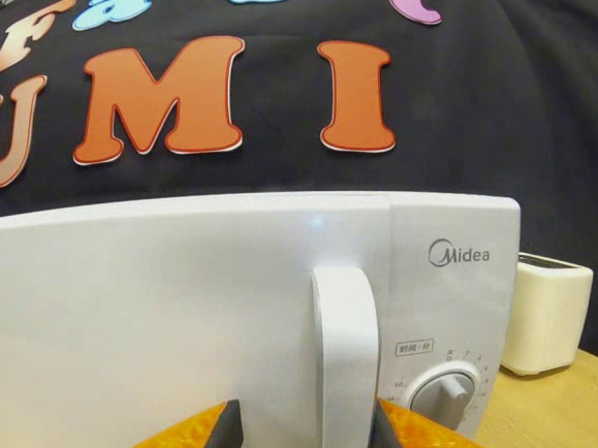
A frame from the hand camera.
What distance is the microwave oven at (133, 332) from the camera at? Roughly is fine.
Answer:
12 centimetres
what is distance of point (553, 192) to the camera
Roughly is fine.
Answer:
66 centimetres
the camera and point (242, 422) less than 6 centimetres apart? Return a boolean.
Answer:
False
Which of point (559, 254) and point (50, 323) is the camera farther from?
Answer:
Point (559, 254)
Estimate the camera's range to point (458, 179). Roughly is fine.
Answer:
68 centimetres
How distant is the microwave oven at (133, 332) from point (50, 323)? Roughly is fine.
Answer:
5 centimetres
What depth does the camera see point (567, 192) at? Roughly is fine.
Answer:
65 centimetres
